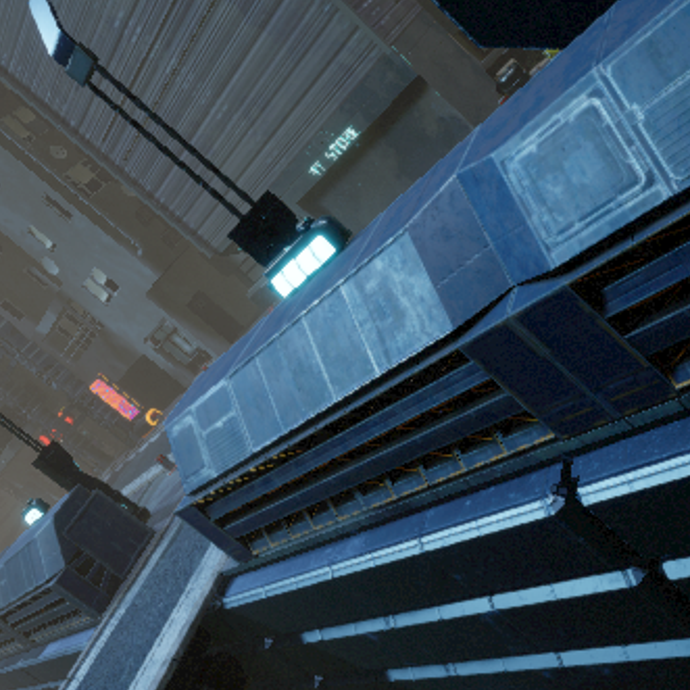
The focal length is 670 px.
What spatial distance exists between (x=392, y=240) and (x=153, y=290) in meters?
22.7

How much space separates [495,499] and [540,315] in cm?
199

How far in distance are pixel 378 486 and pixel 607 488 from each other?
2.57 meters

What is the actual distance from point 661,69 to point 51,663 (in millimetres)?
17750

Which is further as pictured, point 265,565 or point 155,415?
point 155,415

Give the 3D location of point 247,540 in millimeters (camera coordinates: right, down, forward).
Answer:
(-1306, 2541, 8925)

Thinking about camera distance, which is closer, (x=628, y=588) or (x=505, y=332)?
(x=505, y=332)

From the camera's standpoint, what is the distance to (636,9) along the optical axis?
165 inches

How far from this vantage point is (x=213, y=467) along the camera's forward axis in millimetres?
8102

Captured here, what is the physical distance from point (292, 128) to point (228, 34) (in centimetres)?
274

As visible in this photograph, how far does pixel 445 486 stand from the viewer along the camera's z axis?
6373 millimetres

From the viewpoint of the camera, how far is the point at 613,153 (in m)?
4.05

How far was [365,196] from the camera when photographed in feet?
58.3

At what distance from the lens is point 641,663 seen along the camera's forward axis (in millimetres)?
6319

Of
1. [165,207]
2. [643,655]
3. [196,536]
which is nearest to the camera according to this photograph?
[643,655]

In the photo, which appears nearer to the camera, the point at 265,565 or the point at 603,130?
the point at 603,130

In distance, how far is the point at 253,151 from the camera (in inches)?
699

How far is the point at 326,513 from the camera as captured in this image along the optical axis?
7.62m

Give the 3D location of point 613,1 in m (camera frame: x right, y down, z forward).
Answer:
(2.13, -2.75, 5.22)

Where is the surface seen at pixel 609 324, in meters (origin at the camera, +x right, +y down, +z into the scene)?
(1.75, -0.16, 4.51)

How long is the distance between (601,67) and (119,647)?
11044 mm

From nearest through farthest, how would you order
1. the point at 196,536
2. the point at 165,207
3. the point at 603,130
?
the point at 603,130
the point at 196,536
the point at 165,207

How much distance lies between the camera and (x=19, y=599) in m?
15.6
